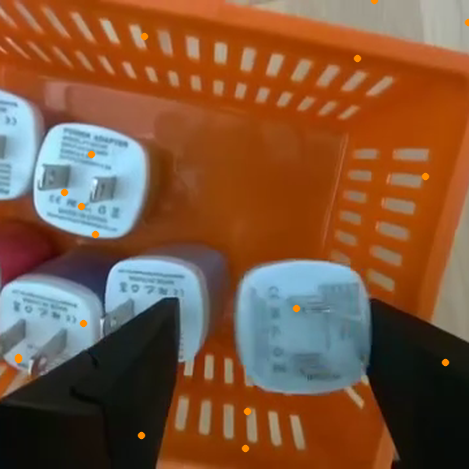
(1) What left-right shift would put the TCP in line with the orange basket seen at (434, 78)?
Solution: 3.3 cm right
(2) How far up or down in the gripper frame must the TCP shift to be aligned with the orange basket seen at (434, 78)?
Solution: 5.7 cm up
